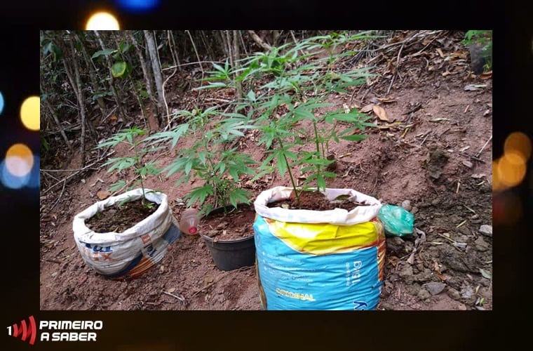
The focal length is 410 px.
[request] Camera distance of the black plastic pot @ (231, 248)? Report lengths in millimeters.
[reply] The black plastic pot @ (231, 248) sits about 1276 mm away.
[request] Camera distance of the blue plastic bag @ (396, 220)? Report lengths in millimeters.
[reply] The blue plastic bag @ (396, 220) sits about 1280 mm away.
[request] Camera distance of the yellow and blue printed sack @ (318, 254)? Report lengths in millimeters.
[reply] The yellow and blue printed sack @ (318, 254) sits about 1126 mm away.
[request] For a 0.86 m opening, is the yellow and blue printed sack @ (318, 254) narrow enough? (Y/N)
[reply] Y
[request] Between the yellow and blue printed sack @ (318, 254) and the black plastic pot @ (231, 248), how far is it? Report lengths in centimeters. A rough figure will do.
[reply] Somewhere around 29 cm.
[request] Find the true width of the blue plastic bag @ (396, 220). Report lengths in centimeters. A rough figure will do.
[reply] Looks like 12 cm.
